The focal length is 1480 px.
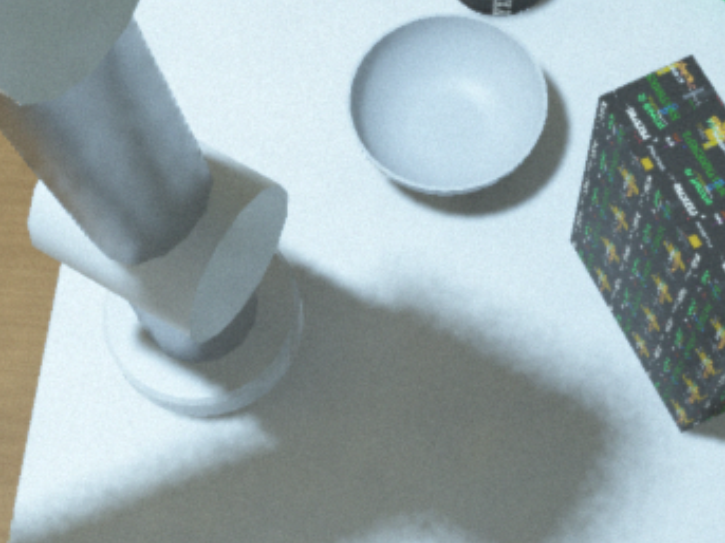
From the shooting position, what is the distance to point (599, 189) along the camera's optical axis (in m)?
0.977

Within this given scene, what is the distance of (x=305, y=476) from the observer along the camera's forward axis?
105.1 cm

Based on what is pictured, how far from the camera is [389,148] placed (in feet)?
3.711

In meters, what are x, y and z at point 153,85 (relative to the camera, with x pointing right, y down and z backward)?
(-0.102, -0.091, -0.722)

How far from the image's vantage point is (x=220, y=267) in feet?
2.867

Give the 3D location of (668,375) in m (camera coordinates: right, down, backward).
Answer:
(0.208, 0.070, -1.013)

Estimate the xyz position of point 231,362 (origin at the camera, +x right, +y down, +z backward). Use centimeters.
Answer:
(-9.3, 6.4, -104.8)

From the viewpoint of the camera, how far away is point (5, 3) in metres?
0.524

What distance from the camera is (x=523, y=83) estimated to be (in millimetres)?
1126

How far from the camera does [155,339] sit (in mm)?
1030

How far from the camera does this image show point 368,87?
3.715 ft

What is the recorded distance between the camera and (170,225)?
2.715 ft
